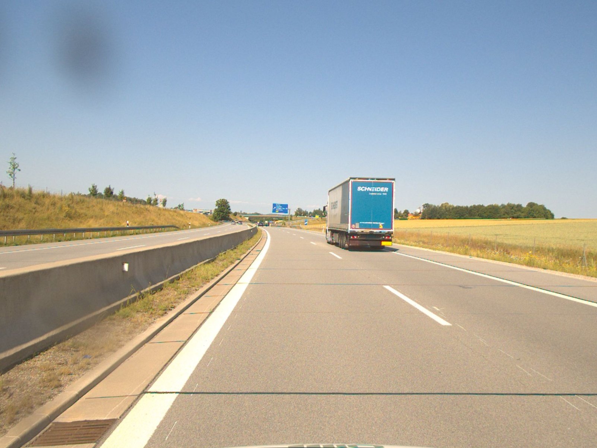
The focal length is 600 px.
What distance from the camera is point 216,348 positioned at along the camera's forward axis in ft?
24.5

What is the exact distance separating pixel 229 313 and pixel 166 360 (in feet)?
11.3

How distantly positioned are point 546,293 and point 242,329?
7988 millimetres

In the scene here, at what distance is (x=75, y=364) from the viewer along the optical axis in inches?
251

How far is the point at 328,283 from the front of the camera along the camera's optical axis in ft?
50.9

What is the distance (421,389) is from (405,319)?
4.17 meters

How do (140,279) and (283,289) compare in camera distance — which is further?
(283,289)

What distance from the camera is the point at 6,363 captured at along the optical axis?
19.4 feet

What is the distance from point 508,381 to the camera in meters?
5.90

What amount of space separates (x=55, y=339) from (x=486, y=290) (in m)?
10.2

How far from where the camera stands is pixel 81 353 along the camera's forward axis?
6.77 metres

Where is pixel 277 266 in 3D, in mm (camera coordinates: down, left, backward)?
(1446, 754, -21718)

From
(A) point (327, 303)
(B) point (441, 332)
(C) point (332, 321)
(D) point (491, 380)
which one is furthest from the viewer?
(A) point (327, 303)

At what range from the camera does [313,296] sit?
12644 mm

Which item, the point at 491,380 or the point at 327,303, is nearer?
the point at 491,380

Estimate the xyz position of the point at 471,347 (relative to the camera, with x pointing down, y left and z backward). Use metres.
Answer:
(1.48, -2.18, -7.58)

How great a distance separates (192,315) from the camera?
10.3 m

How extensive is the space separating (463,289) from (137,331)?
862 cm

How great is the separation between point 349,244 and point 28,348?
2901cm

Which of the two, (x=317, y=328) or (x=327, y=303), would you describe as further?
(x=327, y=303)

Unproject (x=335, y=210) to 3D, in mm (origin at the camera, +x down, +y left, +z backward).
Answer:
(-930, -2589, -41548)

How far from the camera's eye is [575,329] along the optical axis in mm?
8910

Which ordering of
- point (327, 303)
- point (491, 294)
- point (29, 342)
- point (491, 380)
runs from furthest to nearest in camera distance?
point (491, 294) → point (327, 303) → point (29, 342) → point (491, 380)
